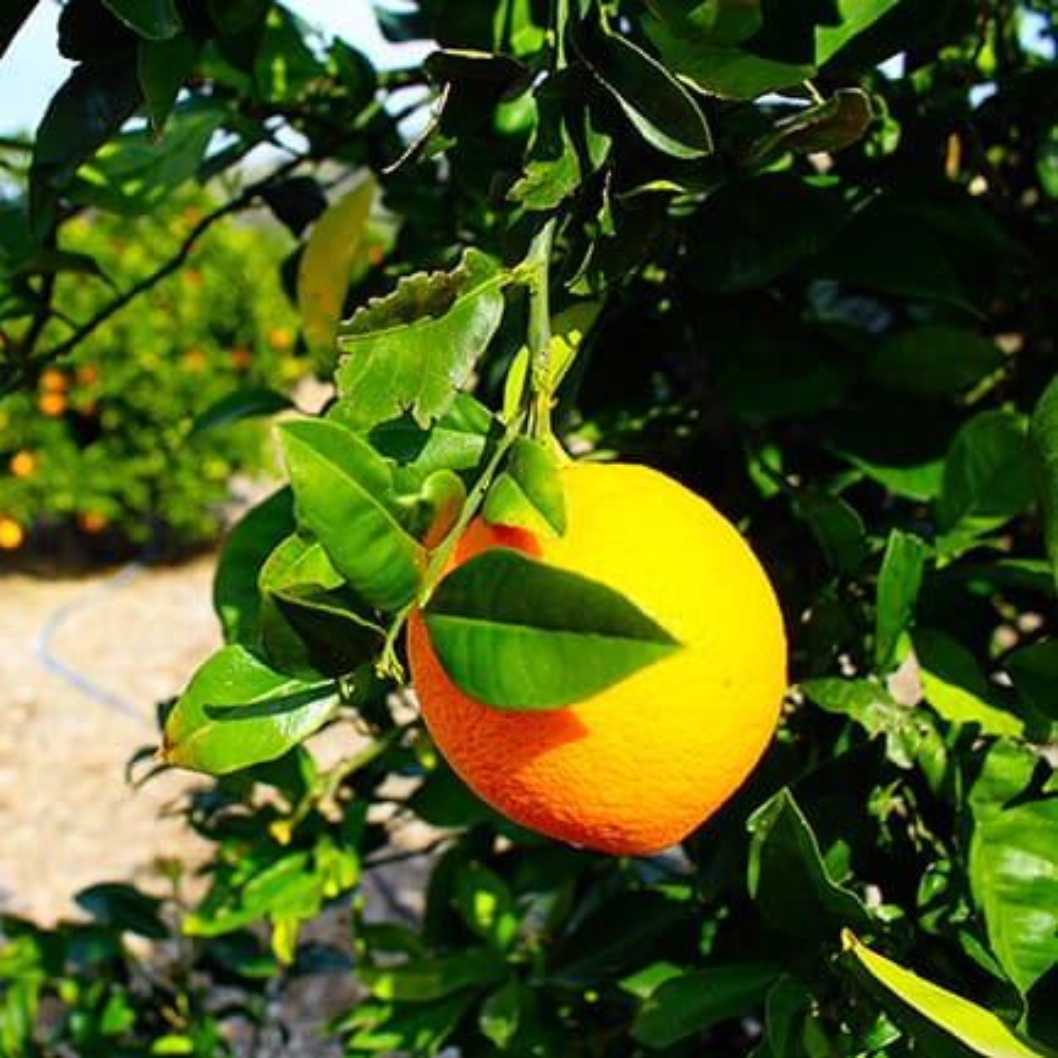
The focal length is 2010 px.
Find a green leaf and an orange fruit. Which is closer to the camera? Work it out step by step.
Green leaf: pixel (536, 631), depth ≈ 36.9 cm
Orange fruit: pixel (648, 714), depth ≈ 42.7 cm
Depths: 36.9 < 42.7
Closer: green leaf
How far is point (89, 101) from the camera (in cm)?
49.5
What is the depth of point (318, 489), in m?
0.378
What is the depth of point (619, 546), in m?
0.426
